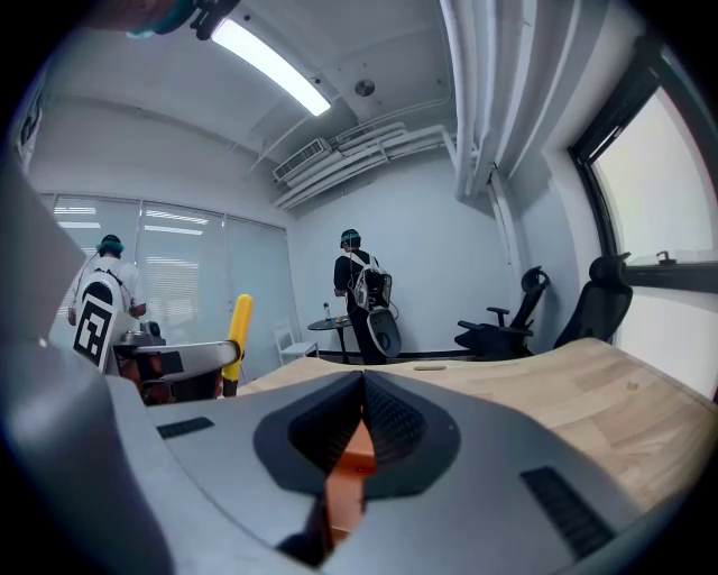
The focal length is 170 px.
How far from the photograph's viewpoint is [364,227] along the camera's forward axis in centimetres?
230.1

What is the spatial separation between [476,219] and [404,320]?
1519 millimetres

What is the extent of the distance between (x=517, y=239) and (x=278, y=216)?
3.216 meters

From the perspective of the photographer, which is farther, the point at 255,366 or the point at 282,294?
the point at 282,294

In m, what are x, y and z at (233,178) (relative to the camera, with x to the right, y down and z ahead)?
(-1.844, -1.563, 1.845)

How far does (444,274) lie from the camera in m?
1.890

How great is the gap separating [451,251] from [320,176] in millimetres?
1963

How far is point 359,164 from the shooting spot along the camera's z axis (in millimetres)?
1941

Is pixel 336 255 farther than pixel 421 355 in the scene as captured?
Yes

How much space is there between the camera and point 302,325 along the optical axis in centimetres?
274.2

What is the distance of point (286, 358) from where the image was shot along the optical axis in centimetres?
215.6

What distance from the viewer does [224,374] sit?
0.469 feet

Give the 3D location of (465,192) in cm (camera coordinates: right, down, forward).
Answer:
(117.8, -108.2, 163.0)

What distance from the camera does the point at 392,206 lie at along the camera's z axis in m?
2.128

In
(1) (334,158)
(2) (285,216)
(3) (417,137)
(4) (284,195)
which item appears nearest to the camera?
(3) (417,137)

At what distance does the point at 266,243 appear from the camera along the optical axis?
232.8 centimetres

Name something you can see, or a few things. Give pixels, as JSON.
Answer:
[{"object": "person", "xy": [359, 281]}, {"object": "orange box", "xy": [356, 450]}]

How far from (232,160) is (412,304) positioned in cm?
331.2
